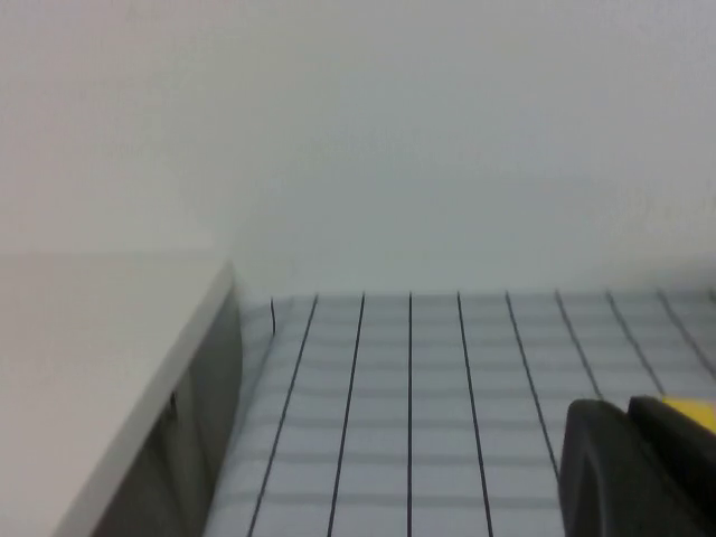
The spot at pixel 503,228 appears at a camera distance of 70.3cm.
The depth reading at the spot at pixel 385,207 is 70.1cm.
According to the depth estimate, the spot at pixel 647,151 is 65.6cm from the camera.
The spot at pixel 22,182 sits 71.7cm from the camera.
